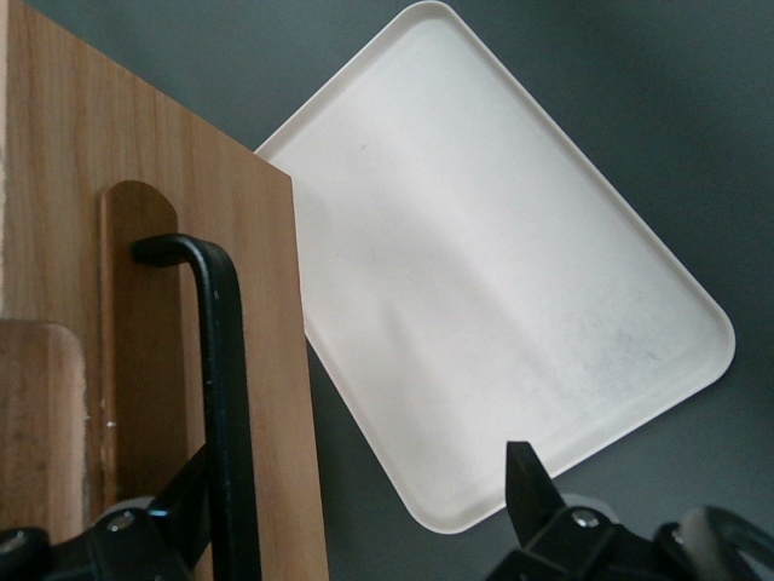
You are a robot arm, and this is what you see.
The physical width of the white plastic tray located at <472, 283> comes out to 27.1 centimeters.
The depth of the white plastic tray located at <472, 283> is 37.4 centimeters.
